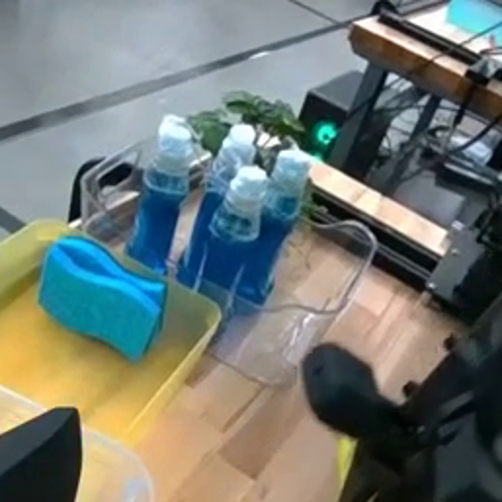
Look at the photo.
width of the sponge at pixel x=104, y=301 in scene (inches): 2.8
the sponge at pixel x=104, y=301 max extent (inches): 4.3
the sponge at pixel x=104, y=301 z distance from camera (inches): 20.9
